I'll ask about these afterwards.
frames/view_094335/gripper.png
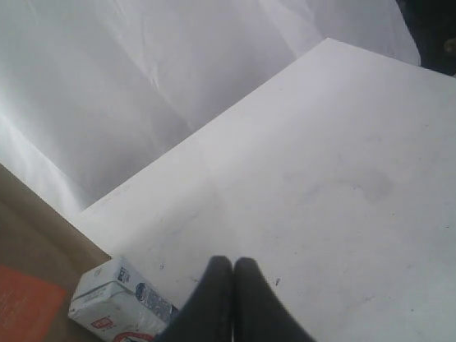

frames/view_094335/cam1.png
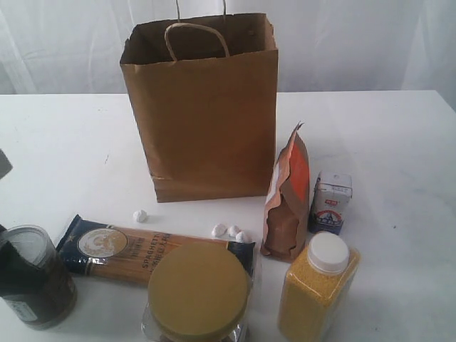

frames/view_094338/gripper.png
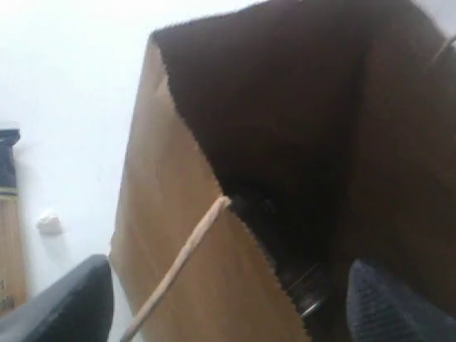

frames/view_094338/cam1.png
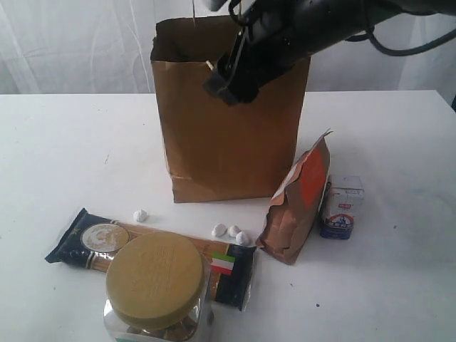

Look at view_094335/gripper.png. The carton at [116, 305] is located 21.3 cm from the end effector's fingertips.
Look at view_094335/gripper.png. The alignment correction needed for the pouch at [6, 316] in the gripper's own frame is 15.9 cm left and 12.2 cm down.
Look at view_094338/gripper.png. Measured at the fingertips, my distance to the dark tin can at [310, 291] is 2.7 cm.
